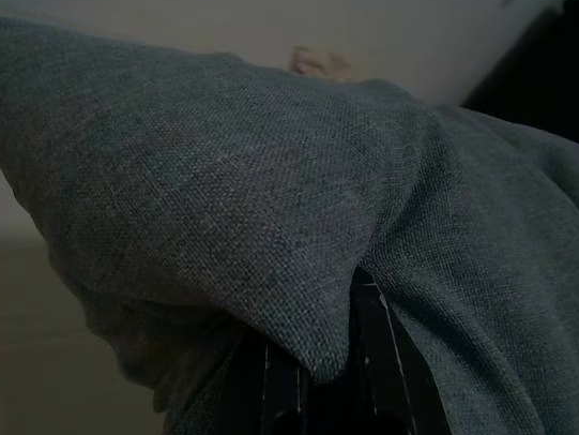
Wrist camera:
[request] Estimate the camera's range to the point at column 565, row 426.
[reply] About 100 millimetres from the camera.
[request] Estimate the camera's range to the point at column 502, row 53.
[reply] About 1053 millimetres from the camera.
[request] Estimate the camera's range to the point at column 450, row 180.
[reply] About 117 millimetres from the camera.
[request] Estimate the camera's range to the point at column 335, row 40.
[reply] About 887 millimetres from the camera.
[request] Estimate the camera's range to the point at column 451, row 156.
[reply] About 121 millimetres from the camera.
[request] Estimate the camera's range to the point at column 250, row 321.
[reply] About 70 millimetres from the camera.
